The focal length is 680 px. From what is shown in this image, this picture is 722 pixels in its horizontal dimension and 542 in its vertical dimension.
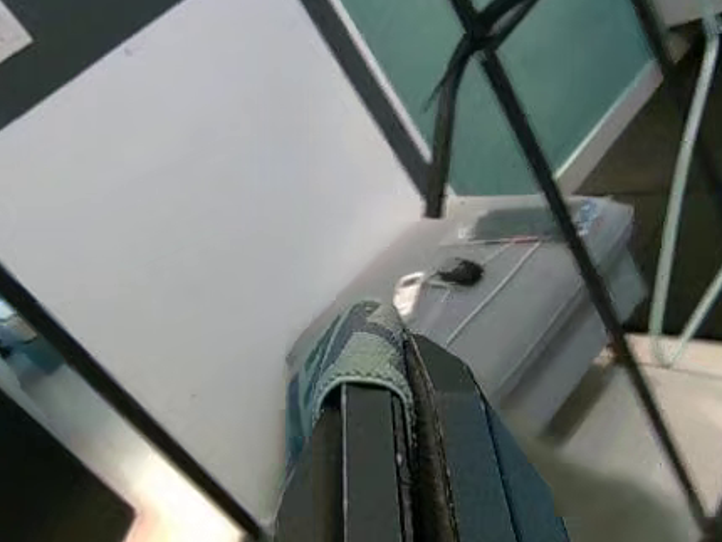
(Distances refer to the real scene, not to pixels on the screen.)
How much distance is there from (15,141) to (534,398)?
2.954 feet

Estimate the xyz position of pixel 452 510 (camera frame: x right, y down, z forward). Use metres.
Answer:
(0.010, 0.025, 0.071)

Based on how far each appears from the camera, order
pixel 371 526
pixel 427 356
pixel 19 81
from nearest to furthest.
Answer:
pixel 371 526 < pixel 427 356 < pixel 19 81

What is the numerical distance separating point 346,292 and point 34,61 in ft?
2.238

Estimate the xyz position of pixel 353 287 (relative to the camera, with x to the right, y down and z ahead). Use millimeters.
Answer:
(-16, 33, 1346)

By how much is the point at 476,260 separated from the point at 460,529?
3.650ft

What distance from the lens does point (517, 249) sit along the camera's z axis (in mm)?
1127

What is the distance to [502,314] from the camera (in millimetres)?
1031

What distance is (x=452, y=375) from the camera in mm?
93

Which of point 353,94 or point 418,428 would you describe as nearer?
point 418,428

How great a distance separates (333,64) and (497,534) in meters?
1.356

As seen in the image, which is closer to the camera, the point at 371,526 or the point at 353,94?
the point at 371,526

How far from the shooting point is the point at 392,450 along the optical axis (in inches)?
3.10

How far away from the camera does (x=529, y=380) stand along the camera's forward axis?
102.4cm

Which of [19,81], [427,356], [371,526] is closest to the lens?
[371,526]

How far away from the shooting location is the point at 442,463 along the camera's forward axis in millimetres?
77

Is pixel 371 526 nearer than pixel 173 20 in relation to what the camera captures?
Yes

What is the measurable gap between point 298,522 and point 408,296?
110.9cm

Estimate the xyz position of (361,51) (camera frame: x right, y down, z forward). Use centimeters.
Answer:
(0.1, -44.9, 137.6)

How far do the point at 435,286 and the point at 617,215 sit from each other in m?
0.312

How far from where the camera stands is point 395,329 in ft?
0.353

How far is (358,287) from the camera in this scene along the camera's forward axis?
1.332 m

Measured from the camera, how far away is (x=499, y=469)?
0.078 meters
